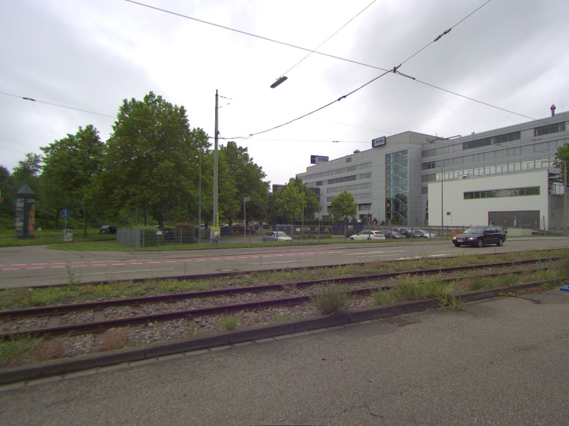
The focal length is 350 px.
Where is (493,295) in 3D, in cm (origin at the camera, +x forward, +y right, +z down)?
(734, 444, 169)

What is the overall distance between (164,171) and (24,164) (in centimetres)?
5730

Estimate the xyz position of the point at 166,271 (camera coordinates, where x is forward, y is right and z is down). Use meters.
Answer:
(11.26, -3.77, 1.79)

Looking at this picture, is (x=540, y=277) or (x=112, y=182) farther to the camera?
(x=112, y=182)

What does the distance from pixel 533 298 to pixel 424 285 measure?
2.35m

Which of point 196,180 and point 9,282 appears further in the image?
point 196,180

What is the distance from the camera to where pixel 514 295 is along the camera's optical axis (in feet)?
24.0

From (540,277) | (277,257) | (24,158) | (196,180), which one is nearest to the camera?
(540,277)

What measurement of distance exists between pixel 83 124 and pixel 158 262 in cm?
3669

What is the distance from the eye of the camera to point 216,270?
11392 mm

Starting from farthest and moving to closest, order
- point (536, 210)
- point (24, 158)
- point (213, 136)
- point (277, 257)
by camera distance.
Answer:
1. point (24, 158)
2. point (536, 210)
3. point (213, 136)
4. point (277, 257)

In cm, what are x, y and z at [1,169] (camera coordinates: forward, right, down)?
(5544, -4399, -652)

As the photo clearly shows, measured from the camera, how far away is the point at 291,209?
231ft

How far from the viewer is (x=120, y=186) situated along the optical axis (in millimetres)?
37860

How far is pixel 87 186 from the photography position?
37733mm

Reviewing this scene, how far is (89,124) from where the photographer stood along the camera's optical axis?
42922mm

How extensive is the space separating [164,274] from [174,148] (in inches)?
1174

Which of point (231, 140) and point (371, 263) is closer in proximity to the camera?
point (371, 263)

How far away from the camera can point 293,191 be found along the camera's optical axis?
238ft

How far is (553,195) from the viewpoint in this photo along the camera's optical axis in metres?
59.1

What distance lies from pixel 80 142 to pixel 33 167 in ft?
144

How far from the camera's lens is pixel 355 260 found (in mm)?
14708

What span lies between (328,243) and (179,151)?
2012cm
